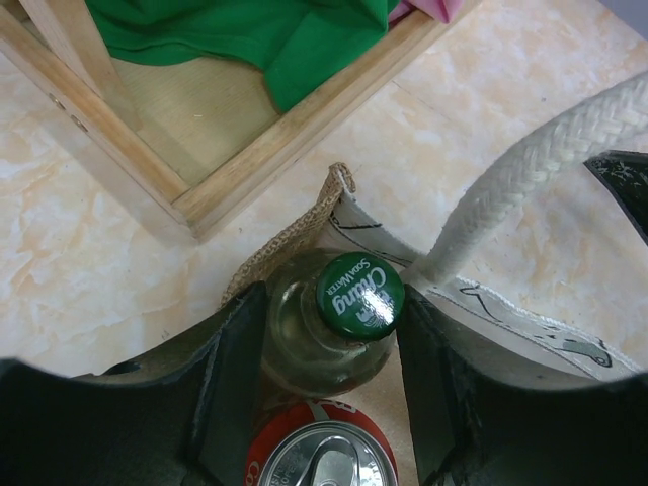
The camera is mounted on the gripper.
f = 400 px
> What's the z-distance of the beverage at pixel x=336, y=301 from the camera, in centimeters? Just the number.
10.9
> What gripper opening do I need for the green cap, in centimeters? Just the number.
2.5
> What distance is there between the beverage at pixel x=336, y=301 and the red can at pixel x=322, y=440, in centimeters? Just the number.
7.2
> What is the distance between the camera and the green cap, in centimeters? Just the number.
11.1
